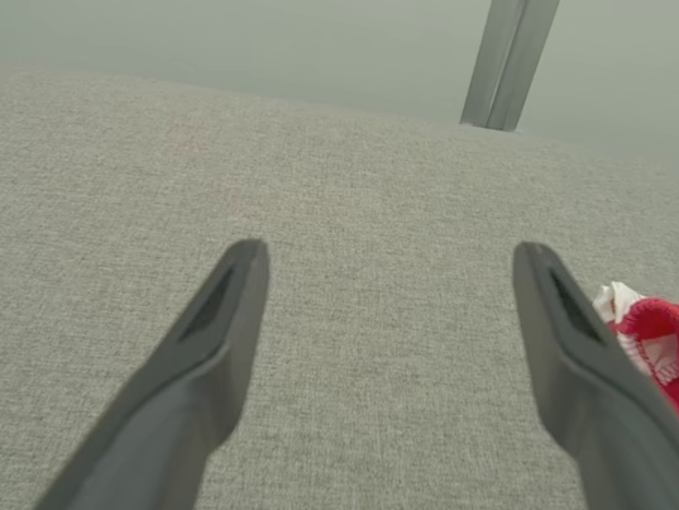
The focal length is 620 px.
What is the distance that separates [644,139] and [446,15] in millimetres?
311

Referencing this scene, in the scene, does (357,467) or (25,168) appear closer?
(357,467)

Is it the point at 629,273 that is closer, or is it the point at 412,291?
the point at 412,291

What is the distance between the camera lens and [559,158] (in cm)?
43.1

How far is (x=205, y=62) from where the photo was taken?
746mm

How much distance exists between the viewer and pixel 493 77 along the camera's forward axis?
2.429 ft

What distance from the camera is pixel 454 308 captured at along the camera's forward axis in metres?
0.275

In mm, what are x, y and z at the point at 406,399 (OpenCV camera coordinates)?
(26, 54, 234)

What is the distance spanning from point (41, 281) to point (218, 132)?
0.159m

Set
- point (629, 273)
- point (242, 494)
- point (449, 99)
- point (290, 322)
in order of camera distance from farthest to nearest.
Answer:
point (449, 99) → point (629, 273) → point (290, 322) → point (242, 494)

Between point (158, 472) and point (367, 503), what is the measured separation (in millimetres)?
148

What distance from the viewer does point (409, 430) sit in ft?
0.736

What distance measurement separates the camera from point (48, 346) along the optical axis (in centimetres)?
23.5

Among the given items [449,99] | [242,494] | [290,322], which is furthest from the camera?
[449,99]

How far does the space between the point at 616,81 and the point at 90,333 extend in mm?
702

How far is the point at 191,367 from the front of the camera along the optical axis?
7.9 centimetres

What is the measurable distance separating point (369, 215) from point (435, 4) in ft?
1.518

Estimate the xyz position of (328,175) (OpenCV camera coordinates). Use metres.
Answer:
(-0.006, -0.046, 0.352)

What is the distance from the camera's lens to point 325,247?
298 millimetres

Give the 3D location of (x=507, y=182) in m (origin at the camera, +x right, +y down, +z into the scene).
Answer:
(0.105, -0.045, 0.377)

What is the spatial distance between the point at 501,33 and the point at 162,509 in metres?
0.731

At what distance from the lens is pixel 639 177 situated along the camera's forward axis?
1.373ft

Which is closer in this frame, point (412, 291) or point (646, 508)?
point (646, 508)
